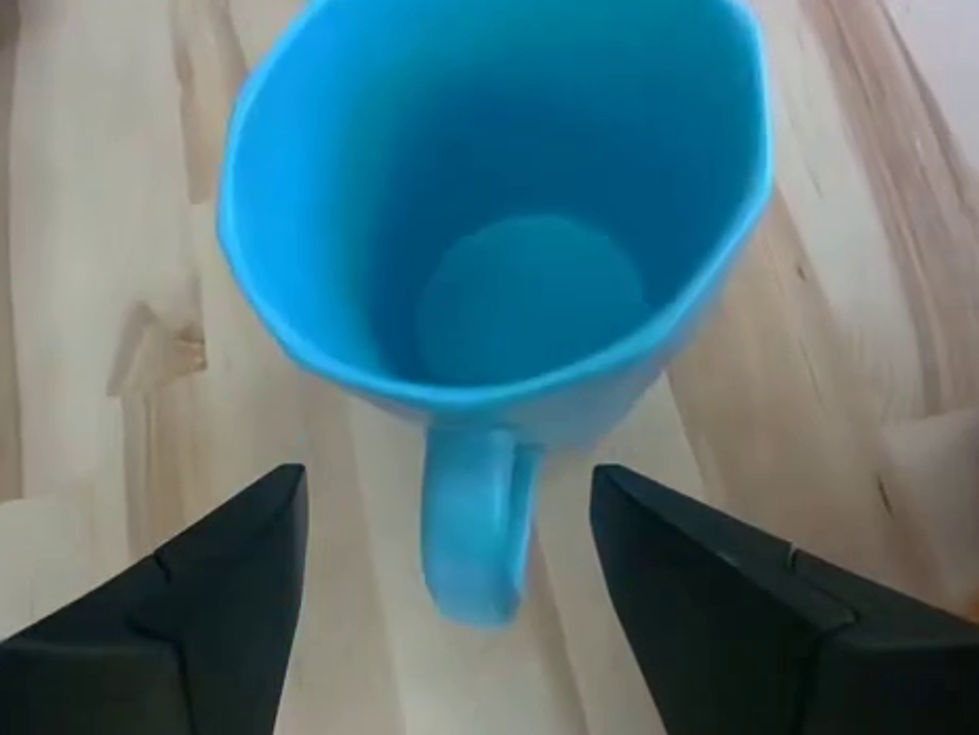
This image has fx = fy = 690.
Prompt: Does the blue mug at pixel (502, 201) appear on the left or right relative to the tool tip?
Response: right

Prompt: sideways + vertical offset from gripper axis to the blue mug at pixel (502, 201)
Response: 1.4 cm to the right; 3.6 cm up

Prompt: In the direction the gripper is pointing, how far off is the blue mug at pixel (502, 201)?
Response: 8.1 cm

